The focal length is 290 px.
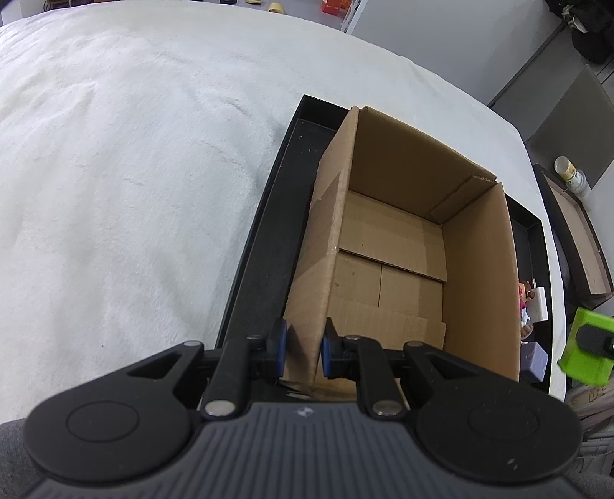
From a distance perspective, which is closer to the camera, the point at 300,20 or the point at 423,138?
the point at 423,138

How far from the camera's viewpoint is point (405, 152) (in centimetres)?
20.5

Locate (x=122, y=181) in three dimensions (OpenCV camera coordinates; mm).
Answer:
(-161, -68, 211)

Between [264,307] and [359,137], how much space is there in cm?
14.7

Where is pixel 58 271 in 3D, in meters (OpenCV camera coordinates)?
(-0.200, 0.012, 0.169)

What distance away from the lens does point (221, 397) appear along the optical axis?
2.44 inches

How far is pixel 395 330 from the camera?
21.5 centimetres

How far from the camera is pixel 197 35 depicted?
0.33 metres

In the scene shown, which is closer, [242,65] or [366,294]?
[366,294]

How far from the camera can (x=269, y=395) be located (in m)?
0.18

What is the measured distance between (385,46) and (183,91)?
1.37 meters

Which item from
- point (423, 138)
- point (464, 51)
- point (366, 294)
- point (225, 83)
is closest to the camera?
point (423, 138)

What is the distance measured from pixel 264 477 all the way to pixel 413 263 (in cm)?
23.0

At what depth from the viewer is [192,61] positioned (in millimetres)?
304

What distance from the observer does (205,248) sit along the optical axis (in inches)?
8.33

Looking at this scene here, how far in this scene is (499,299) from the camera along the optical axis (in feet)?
0.57

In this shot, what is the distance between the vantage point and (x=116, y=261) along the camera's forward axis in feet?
0.61

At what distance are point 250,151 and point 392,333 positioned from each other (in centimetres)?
20.7

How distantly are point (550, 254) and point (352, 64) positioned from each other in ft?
1.55

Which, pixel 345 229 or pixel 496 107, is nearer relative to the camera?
pixel 345 229

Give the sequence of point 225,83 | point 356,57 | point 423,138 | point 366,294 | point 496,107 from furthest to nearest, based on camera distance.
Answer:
point 496,107, point 356,57, point 225,83, point 366,294, point 423,138

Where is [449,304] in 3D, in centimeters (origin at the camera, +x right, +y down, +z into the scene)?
(12.9, 4.2, 23.0)

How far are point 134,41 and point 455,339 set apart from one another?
0.59m
